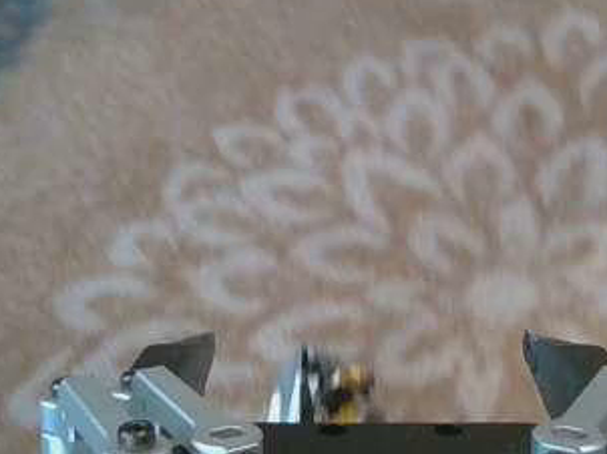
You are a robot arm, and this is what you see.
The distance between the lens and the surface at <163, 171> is 46.9 cm.
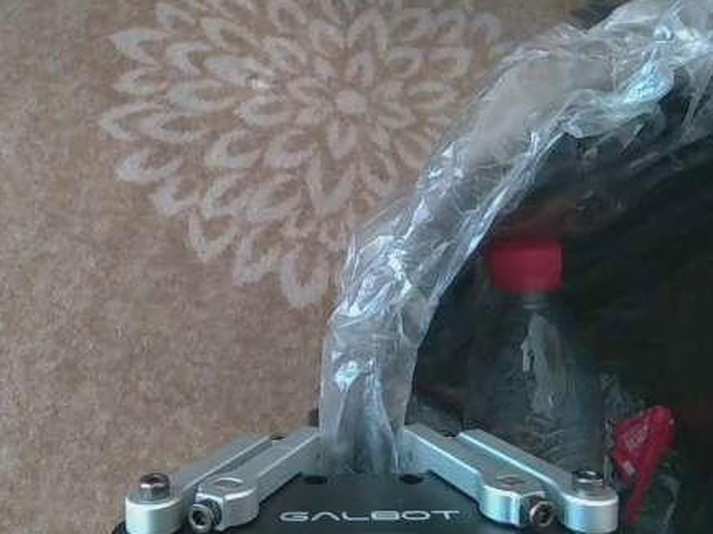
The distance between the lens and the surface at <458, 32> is 70.4 cm.
